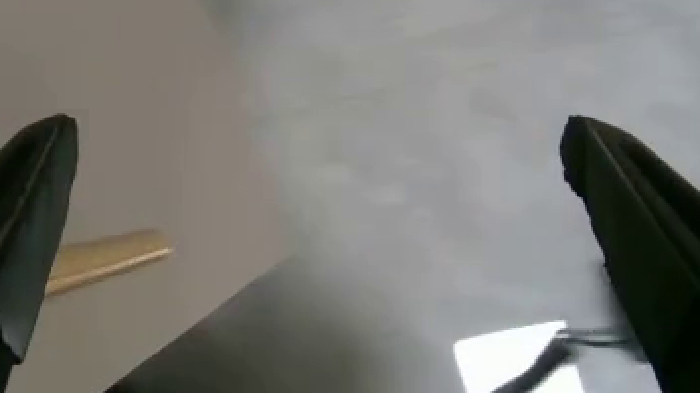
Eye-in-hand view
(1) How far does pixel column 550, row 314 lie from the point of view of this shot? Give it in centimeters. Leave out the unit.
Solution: 77
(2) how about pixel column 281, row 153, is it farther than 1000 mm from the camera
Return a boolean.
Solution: false
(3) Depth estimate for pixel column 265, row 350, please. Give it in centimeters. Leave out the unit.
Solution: 78
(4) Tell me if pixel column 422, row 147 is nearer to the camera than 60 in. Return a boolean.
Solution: true
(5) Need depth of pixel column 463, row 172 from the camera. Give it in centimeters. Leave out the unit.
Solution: 77
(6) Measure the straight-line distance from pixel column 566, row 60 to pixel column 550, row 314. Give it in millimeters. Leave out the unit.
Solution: 292
